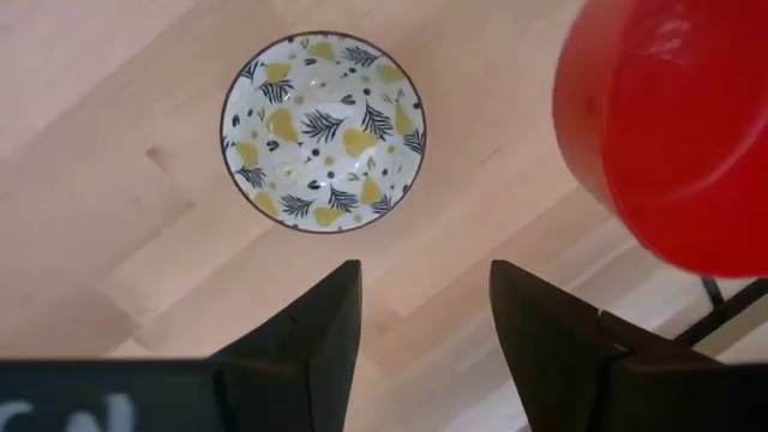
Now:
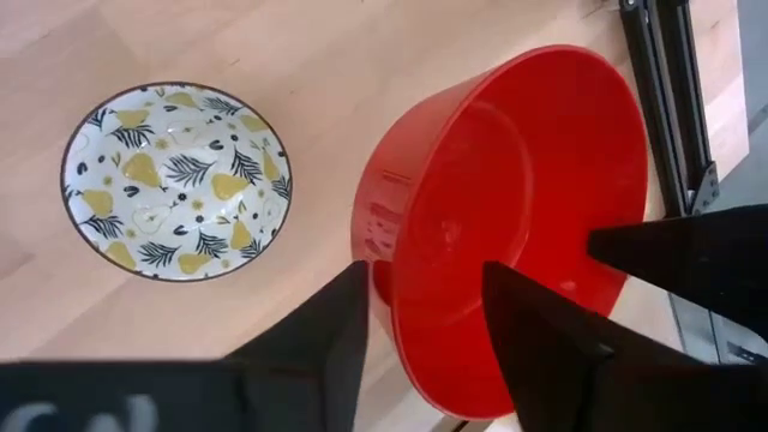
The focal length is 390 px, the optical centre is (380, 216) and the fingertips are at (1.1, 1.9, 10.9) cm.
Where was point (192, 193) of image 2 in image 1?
[325, 149]
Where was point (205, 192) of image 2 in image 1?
[337, 148]
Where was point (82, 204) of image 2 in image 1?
[235, 155]
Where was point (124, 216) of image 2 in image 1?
[267, 169]
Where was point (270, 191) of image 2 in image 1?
[401, 146]
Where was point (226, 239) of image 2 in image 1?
[356, 195]
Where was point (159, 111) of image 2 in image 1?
[299, 64]
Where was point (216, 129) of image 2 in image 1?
[350, 82]
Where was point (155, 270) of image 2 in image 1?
[294, 221]
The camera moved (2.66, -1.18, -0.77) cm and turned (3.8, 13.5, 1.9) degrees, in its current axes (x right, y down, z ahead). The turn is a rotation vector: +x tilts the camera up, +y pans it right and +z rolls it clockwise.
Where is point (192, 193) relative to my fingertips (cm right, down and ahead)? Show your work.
Match in image 1: (325, 149)
Lens distortion: small
Corrected for the turn = (325, 149) rotated by (-3.8, -13.5, -1.9) degrees = (225, 176)
Parallax in x = 225 − 192 = 33 px
Pixels from centre = 225 − 380 = -155 px
Depth = (focal length × move right − pixels from centre × move ahead) / parallax = (390 × 2.66 − (-155) × (-0.77)) / 33 = (1037.4 − 119.35) / 33 = 918.05 / 33 = 27.8 cm
Right of the camera ≈ -13.6 cm
Down from the camera ≈ -1.6 cm
From the fingertips = (right, down, depth) − fingertips = (-13.6, -1.6, 27.8) − (1.1, 1.9, 10.9) = (-14.7, -3.5, 16.9) cm
Between the fingers? no
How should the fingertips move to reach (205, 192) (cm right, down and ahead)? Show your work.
Match in image 1: (337, 148)
Lens distortion: small
Corrected for the turn = (337, 148) rotated by (-3.8, -13.5, -1.9) degrees = (239, 175)
Parallax in x = 239 − 205 = 34 px
Pixels from centre = 239 − 380 = -141 px
Depth = (focal length × move right − pixels from centre × move ahead) / parallax = (390 × 2.66 − (-141) × (-0.77)) / 34 = (1037.4 − 108.57) / 34 = 928.83 / 34 = 27.3 cm
Right of the camera = (x − centre x) × depth / focal length = (205 − 380) × 27.3 / 390 = -12.2 cm
Down from the camera = (y − centre y) × depth / focal length = (192 − 216) × 27.3 / 390 = -1.7 cm
From the fingertips = (right, down, depth) − fingertips = (-12.2, -1.7, 27.3) − (1.1, 1.9, 10.9) = (-13.3, -3.6, 16.4) cm
Between the fingers? no
